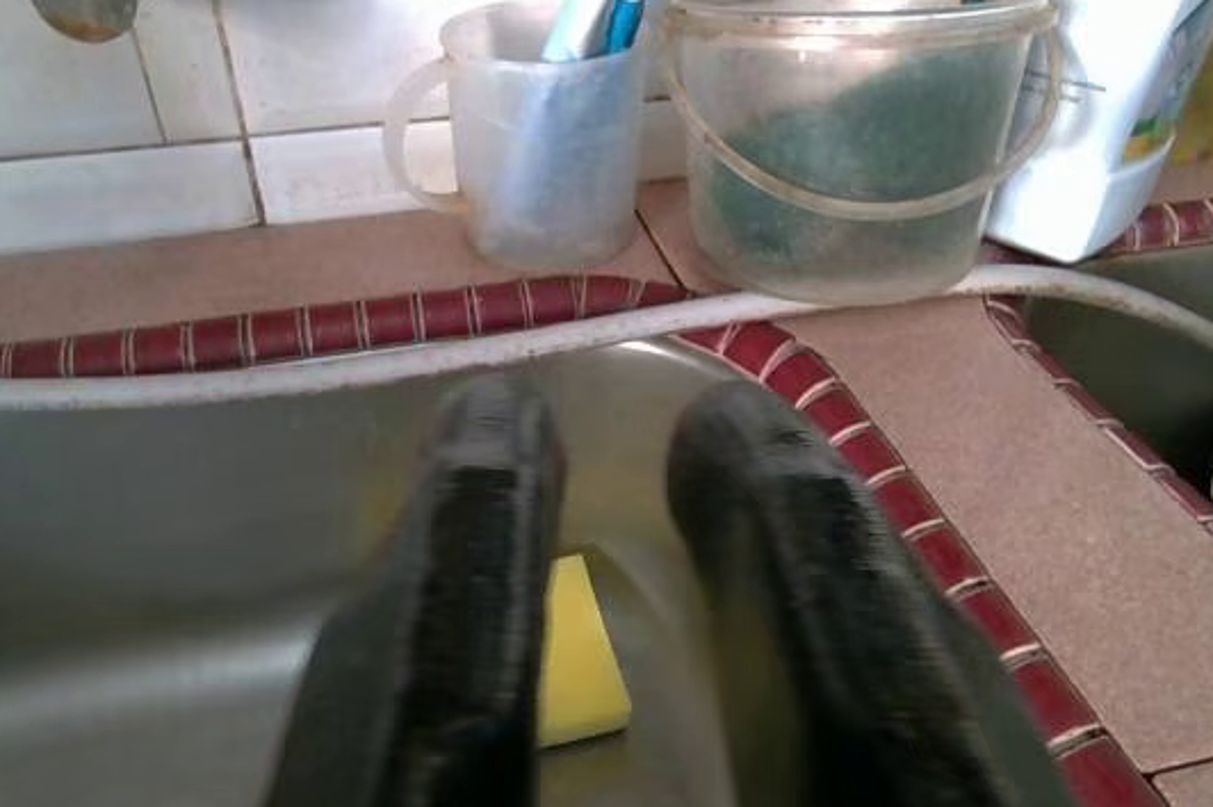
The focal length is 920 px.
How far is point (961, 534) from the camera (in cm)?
23.8
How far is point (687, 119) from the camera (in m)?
0.289
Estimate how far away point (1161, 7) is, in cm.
28.7
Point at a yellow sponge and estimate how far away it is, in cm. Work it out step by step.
Location: (582, 691)
Opposite edges: (585, 571), (585, 737)
Span in pixels = 737 - 571 = 166 px
True span: about 6.4 cm
Depth = focal length * true span / span in pixels = 920 * 6.4 / 166 = 35.5 cm
